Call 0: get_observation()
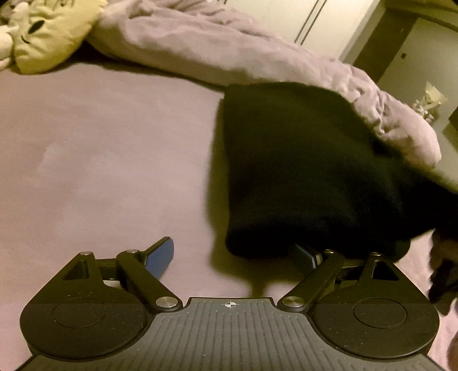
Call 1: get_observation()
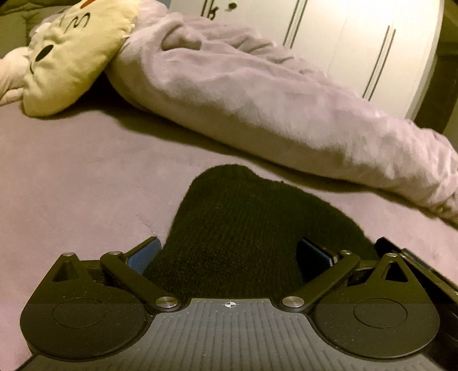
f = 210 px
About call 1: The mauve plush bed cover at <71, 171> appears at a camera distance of 16.5 cm.
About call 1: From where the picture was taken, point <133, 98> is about 26.9 cm away.
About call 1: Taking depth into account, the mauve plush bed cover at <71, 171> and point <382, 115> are 42.3 cm apart.
